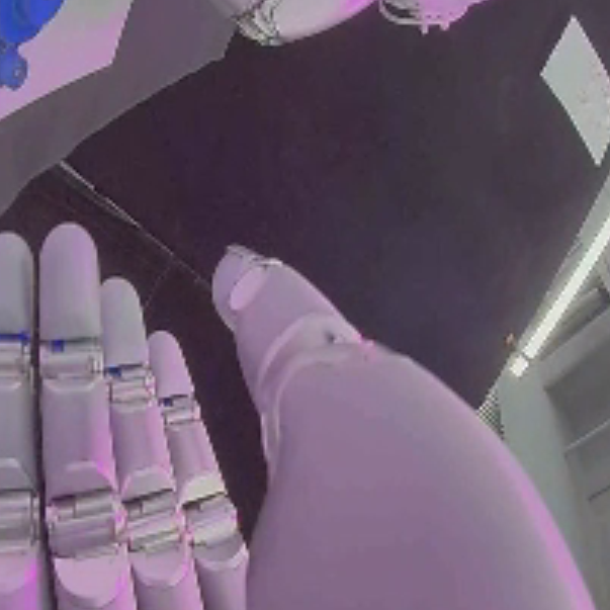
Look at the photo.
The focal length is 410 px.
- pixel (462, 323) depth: 42 in
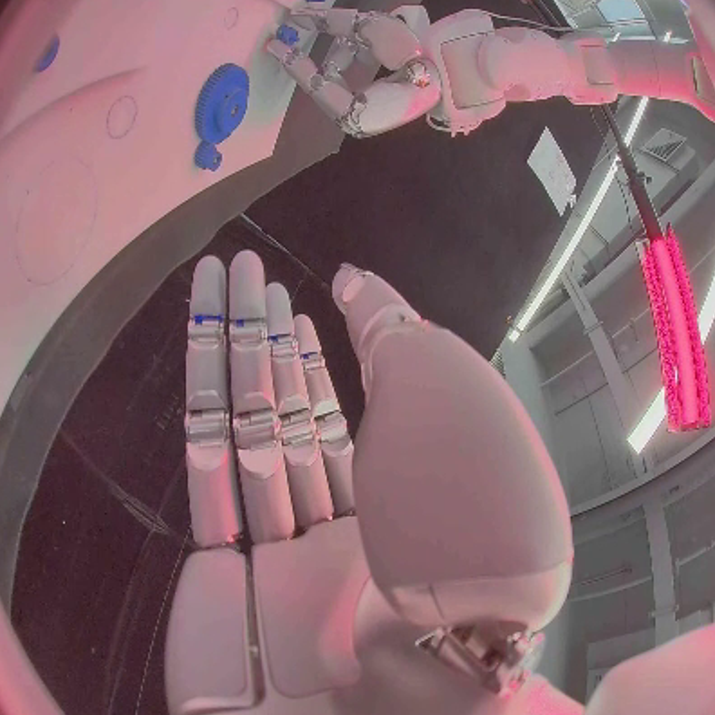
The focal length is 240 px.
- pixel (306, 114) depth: 13 in
